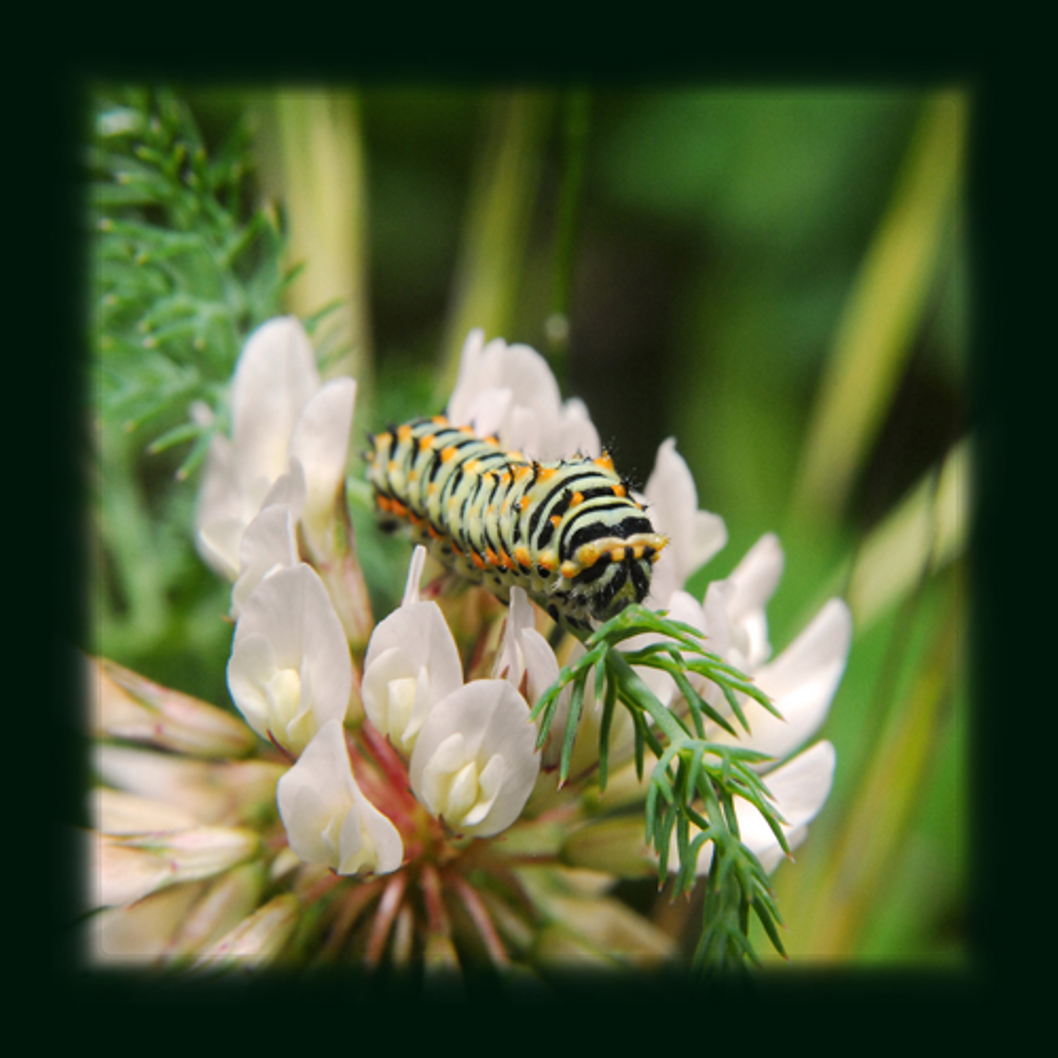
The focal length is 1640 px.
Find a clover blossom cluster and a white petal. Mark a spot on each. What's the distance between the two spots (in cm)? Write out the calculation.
Clover blossom cluster: at (411, 712), depth: about 4.9 cm
White petal: at (295, 650), depth: about 4.9 cm
Difference across the image: about 0.4 cm
Depth difference = 4.9 - 4.9 = 0.0 cm
Total distance = sqrt(difference across the image^2 + depth difference^2) = sqrt(0.4^2 + 0.0^2) = 0.4 cm
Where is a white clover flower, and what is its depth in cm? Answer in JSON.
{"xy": [274, 441], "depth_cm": 5.6}
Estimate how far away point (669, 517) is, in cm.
5.3
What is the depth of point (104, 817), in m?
0.06
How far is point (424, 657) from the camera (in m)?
0.05
